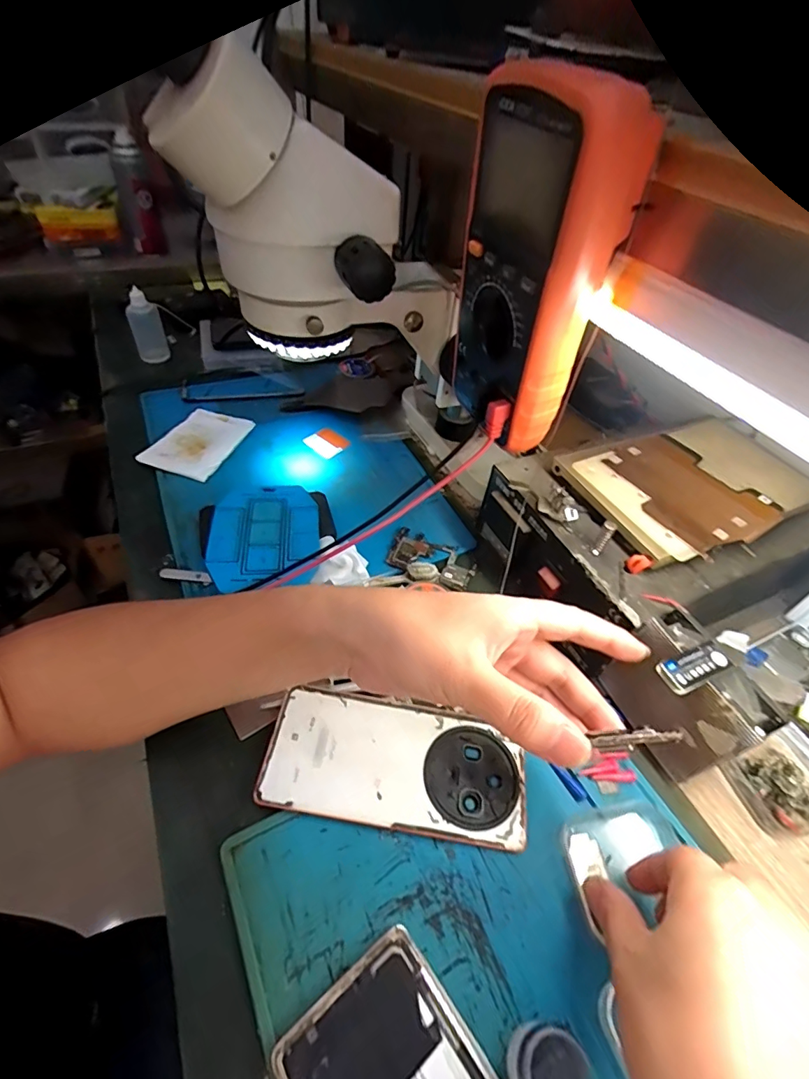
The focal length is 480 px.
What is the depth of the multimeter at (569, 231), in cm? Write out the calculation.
Opposite edges: (582, 65), (511, 453)
Real span ≈ 22.0 cm
Span in the image = √((582 - 511)² + (453 - 65)²) = 394 px
Depth = focal length · real span / span in the image = 480 · 22.0 / 394 = 26.8 cm
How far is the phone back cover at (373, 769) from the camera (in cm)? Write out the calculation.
Opposite edges: (267, 745), (525, 792)
Real span ≈ 16.6 cm
Span in the image = √((525 - 267)² + (792 - 745)²) = 262 px
Depth = focal length · real span / span in the image = 480 · 16.6 / 262 = 30.4 cm
